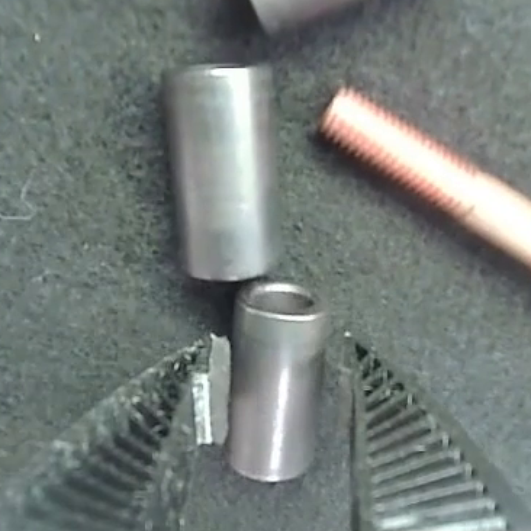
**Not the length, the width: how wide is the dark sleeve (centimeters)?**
Approximately 1.6 cm

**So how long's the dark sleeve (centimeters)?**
Approximately 3.8 cm

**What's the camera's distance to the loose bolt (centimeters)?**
Approximately 11.9 cm

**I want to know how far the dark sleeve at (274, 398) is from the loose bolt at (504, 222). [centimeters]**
Approximately 5.2 cm

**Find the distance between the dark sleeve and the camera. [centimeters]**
Approximately 11.8 cm

